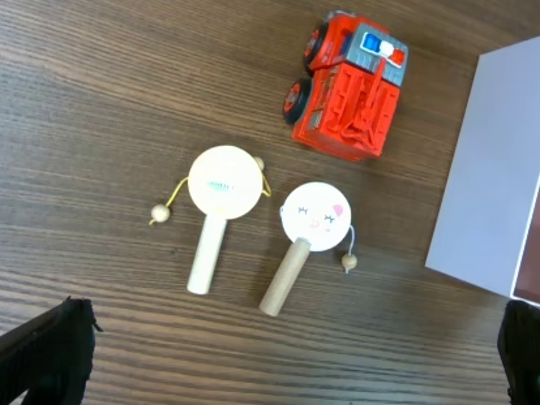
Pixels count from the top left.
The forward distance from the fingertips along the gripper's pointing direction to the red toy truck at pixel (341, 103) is 17.6 centimeters.
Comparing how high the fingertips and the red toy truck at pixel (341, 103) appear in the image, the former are lower.
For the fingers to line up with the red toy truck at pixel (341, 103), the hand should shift 2.5 centimeters to the right.
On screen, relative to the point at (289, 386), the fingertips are higher.
